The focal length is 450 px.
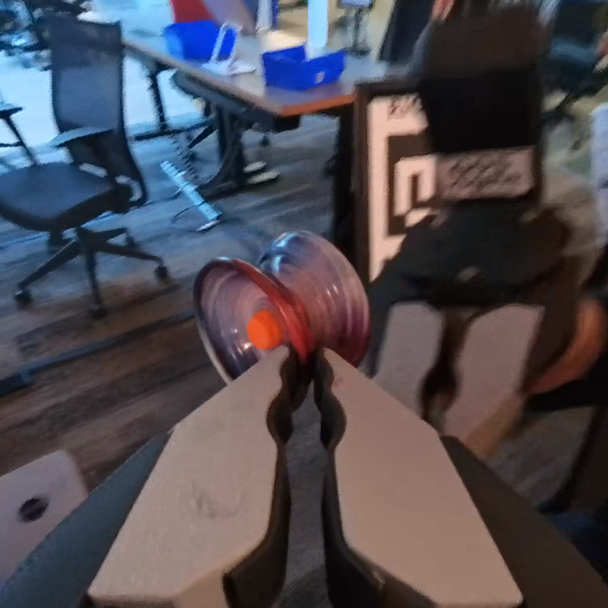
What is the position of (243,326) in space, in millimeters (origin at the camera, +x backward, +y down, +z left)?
(-150, 9, 20)

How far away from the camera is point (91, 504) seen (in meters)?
0.07

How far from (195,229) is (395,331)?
262.5cm

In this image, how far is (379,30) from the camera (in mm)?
4202

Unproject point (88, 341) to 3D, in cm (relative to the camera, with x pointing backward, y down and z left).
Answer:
(-193.1, 18.2, 92.4)

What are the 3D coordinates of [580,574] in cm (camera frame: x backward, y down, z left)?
(-6.0, 4.1, -4.2)

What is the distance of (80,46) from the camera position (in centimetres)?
203.8

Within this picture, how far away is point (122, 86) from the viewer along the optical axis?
1960 millimetres

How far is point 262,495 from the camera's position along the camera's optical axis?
0.247 feet

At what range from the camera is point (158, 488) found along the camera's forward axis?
3.05 inches

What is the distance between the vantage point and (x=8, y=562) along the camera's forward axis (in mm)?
478

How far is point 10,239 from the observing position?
2619mm

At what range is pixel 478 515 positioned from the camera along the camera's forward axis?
0.07 meters
